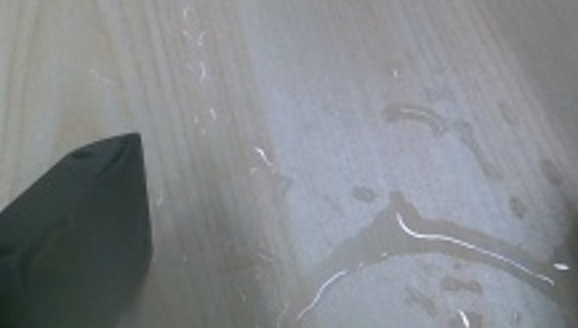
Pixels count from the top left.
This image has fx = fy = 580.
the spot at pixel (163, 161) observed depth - 113 mm
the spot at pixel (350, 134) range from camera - 114 mm
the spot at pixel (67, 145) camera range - 116 mm
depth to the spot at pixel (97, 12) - 131 mm
